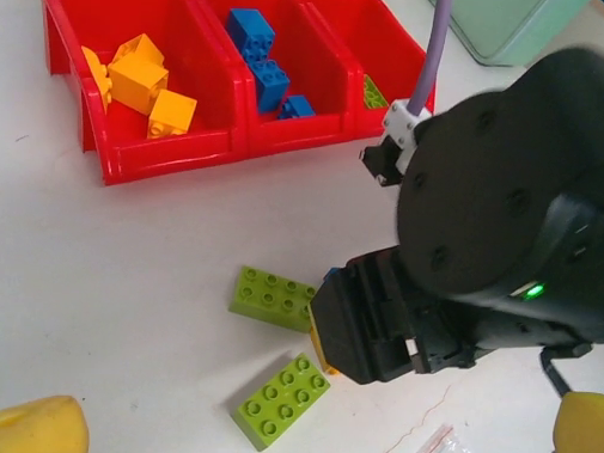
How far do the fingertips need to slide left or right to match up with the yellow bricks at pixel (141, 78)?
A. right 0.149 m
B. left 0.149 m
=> B
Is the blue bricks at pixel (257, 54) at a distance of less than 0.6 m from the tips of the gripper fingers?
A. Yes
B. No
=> A
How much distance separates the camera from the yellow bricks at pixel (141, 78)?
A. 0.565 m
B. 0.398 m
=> B
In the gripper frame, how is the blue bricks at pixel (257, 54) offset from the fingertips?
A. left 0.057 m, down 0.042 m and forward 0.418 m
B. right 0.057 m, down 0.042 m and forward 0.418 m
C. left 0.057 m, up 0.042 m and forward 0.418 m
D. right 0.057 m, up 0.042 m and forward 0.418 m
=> C
